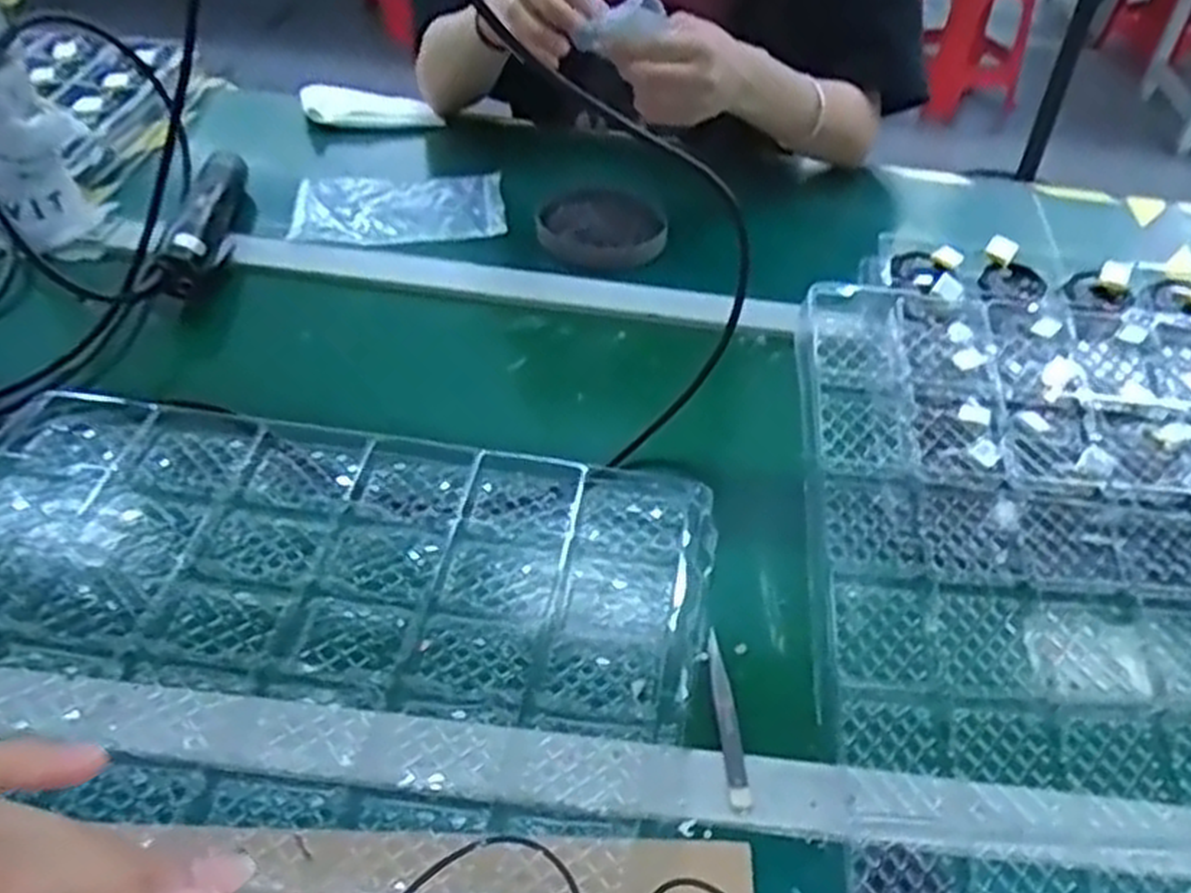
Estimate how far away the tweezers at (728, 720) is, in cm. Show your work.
Edge pixels: (711, 627), (742, 812)
Real size parallel to the image plane: about 10.1 cm
Size in the image = sqrt((742 - 711)^2 + (812 - 627)^2) = 188 px
Focal length: about 940 px
Depth = focal length * real size / size in the image = 940 * 10.1 / 188 = 50.5 cm
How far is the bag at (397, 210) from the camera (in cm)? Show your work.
Edge pixels: (292, 214), (505, 209)
Real size parallel to the image plane: about 18.5 cm
Size in the image = sqrt((505 - 292)^2 + (214 - 209)^2) = 213 px
Depth = focal length * real size / size in the image = 940 * 18.5 / 213 = 81.6 cm
